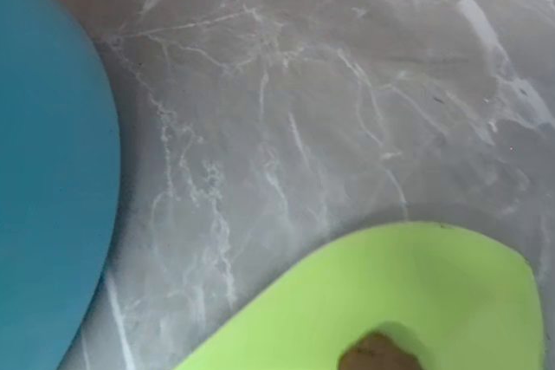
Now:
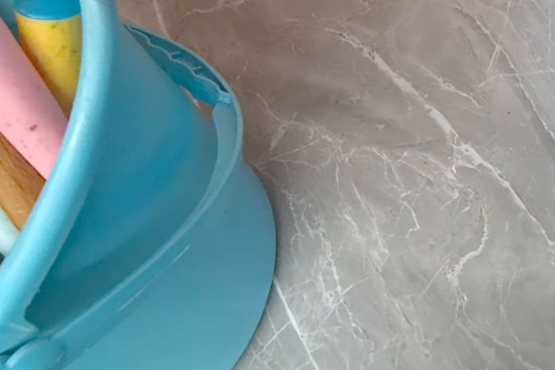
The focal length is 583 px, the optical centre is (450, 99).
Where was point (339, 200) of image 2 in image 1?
[260, 142]
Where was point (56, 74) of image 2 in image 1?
out of view
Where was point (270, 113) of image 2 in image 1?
out of view
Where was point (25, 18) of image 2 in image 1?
out of view
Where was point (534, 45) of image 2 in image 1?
out of view
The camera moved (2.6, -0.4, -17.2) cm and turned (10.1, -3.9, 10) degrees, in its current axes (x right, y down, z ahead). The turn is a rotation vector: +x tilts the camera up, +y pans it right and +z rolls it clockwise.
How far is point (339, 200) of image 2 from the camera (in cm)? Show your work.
Match in image 1: (260, 142)
Lens distortion: small, but non-square pixels can throw off triangulation
Depth ≈ 34.5 cm
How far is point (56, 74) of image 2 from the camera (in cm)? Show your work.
Match in image 1: out of view, so can't triangulate
Depth ≈ 25.1 cm
